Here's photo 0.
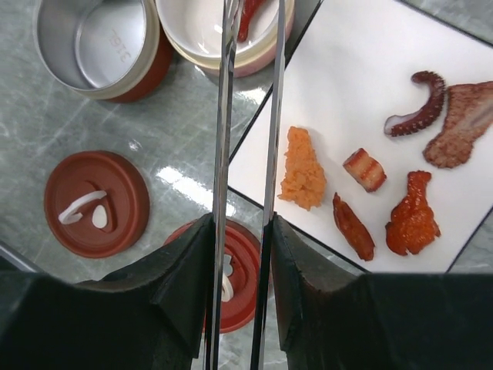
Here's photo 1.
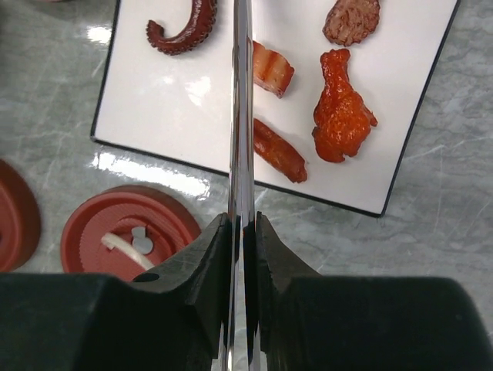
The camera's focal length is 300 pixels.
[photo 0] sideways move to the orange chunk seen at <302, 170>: right 46 millimeters
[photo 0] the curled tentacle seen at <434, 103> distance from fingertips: 203 millimeters
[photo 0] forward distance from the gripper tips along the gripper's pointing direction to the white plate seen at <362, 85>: 156 millimeters
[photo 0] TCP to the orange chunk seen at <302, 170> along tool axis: 88 millimeters
